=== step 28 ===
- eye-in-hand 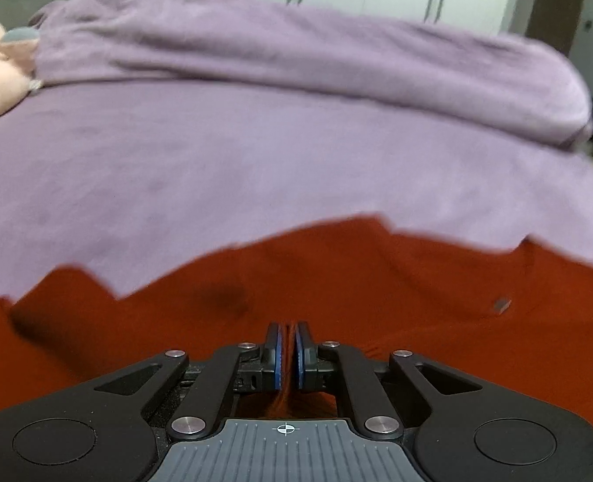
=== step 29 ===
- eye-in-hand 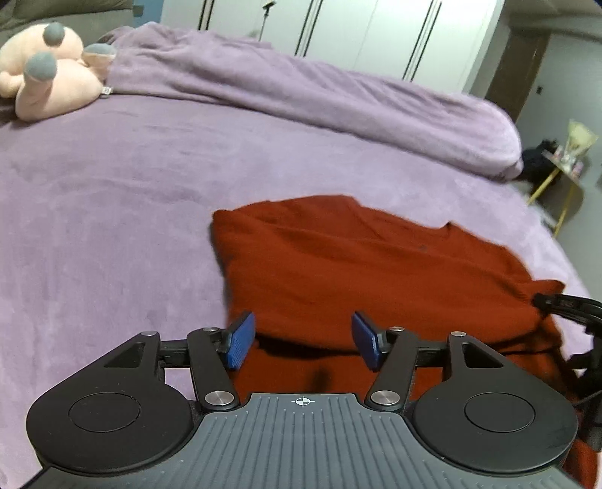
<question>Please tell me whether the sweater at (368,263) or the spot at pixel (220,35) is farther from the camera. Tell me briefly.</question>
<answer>That's the spot at pixel (220,35).</answer>
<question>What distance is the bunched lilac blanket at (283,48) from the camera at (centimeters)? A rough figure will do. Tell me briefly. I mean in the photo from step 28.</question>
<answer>Its depth is about 49 cm.</answer>
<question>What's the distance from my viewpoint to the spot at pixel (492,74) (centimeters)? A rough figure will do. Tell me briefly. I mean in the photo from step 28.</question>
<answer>The depth is 55 cm.</answer>
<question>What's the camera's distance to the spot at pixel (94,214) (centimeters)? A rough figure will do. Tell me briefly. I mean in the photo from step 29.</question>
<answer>Roughly 25 cm.</answer>
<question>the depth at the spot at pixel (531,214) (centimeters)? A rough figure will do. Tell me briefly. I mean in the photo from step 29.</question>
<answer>The camera is 62 cm from the spot at pixel (531,214).</answer>
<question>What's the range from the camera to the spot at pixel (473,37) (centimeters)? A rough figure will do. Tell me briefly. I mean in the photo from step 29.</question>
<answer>Maybe 131 cm.</answer>
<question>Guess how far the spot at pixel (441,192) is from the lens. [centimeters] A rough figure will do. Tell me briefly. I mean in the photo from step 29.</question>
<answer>Estimated at 52 cm.</answer>
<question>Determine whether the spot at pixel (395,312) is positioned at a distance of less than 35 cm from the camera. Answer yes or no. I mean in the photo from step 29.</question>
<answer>yes</answer>
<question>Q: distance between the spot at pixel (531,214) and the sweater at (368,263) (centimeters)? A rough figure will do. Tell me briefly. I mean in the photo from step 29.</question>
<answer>Best guess: 72 cm.</answer>
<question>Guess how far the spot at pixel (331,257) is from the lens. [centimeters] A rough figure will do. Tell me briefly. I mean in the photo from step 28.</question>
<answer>Close to 22 cm.</answer>
